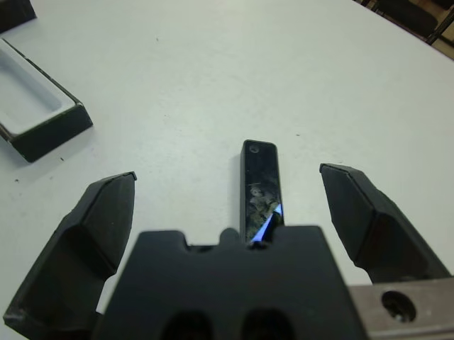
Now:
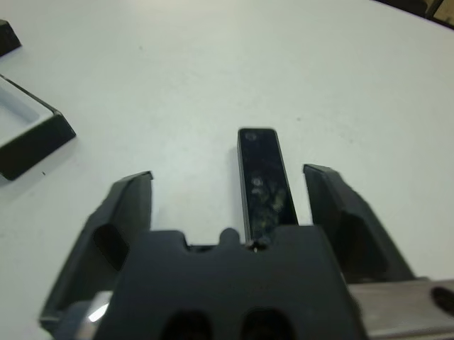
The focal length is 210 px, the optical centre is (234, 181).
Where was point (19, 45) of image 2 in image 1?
[34, 17]
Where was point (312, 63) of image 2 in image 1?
[318, 79]
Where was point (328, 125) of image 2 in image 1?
[323, 144]
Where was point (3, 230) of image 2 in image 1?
[22, 209]
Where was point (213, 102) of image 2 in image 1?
[223, 107]
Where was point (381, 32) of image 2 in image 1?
[387, 54]
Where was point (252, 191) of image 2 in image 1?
[251, 200]
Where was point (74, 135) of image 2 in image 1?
[91, 124]
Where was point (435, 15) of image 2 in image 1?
[443, 34]
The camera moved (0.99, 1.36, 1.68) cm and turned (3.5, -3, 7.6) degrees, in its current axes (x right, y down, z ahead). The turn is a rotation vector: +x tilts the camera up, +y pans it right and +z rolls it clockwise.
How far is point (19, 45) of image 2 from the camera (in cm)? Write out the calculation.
Match in image 1: (34, 17)
Lens distortion: too large to triangulate
Estimated depth: about 20.7 cm
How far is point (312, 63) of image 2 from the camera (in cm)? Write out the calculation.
Match in image 1: (318, 79)
Lens distortion: small
Without the rotation = (318, 79) rotated by (-3.5, 3, -7.6) degrees = (315, 82)
Shift in y = 82 - 63 = 19 px
Pixels from centre = 82 - 181 = -99 px
Depth = (focal length * move down - pixels from centre * move ahead) / shift = (210 * 1.36 - (-99) * 1.68) / 19 = (285.6 - (-166.32)) / 19 = 451.92 / 19 = 23.8 cm
